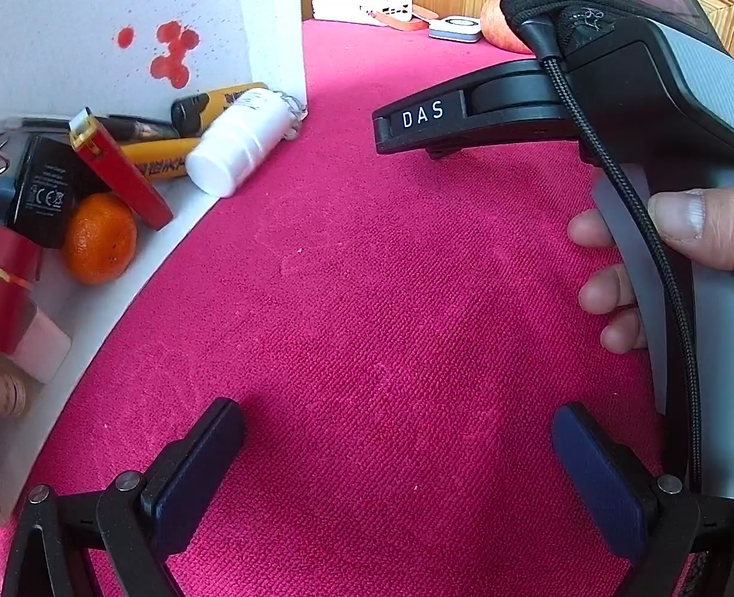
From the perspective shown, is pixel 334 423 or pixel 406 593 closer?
pixel 406 593

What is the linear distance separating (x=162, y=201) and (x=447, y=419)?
0.165 m

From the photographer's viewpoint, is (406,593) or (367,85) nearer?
(406,593)

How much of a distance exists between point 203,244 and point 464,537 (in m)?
0.162

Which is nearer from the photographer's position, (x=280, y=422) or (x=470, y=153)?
(x=280, y=422)

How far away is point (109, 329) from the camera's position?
140mm

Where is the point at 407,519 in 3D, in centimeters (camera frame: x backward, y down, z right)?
(-9.5, 6.5, 1.1)

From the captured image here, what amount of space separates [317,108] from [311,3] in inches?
17.93

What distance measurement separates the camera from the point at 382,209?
171 millimetres

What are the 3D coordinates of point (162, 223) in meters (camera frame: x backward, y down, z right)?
(-0.170, -0.039, -0.108)

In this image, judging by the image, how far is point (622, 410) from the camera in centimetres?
10.6

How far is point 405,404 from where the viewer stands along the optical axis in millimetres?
117

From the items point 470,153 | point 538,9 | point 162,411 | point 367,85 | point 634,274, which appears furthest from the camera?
point 367,85

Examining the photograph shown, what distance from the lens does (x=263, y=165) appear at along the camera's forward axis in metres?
0.201

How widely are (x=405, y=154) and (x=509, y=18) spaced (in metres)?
0.119

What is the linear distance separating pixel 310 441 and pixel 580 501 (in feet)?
0.296

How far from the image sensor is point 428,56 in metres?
0.310

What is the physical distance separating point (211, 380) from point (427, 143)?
0.376ft

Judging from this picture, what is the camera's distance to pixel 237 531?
94 mm

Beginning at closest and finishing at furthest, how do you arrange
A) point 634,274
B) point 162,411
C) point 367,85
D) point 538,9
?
point 538,9
point 634,274
point 162,411
point 367,85

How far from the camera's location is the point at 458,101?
0.098 m

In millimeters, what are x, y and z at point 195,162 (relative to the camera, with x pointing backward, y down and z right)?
(-167, -70, -89)

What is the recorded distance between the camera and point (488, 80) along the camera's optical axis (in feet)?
0.281
